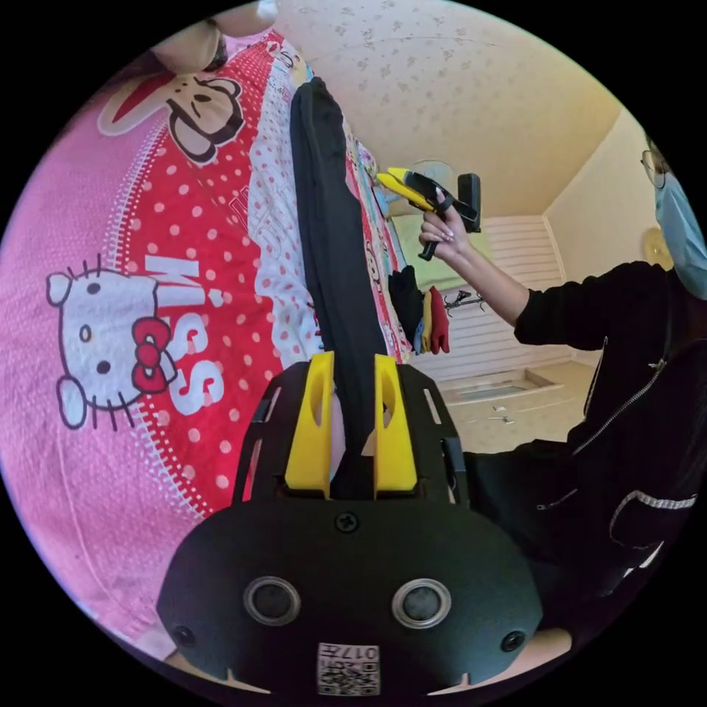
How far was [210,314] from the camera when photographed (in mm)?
123

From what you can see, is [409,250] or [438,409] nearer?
[438,409]

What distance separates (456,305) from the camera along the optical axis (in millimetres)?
2118

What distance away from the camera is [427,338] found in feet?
3.712

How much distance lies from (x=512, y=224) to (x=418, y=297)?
7.669ft

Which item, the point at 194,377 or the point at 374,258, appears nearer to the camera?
the point at 194,377

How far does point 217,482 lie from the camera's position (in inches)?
4.03

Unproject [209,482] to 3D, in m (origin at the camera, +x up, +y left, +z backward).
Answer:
(-0.076, 0.091, -0.097)

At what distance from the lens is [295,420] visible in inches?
3.18

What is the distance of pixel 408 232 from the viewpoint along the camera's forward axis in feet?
6.465

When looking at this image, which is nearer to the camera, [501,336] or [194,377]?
[194,377]

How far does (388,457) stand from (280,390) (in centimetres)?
5.7

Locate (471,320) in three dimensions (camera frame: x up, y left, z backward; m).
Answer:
(0.487, -1.401, -2.255)

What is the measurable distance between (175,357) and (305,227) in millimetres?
258

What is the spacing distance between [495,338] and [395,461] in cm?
277.6

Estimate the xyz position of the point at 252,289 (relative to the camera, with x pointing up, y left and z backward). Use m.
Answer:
(0.064, 0.092, -0.168)

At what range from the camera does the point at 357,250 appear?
1.443 feet

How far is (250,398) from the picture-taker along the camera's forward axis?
0.477 ft

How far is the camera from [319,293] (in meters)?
0.273

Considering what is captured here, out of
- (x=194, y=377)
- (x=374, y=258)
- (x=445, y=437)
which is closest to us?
(x=445, y=437)

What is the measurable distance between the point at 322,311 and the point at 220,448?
207mm

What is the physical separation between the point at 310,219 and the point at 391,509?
34.7 centimetres

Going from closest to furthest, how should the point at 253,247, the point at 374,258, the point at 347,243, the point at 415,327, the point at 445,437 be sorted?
the point at 445,437 < the point at 253,247 < the point at 347,243 < the point at 374,258 < the point at 415,327
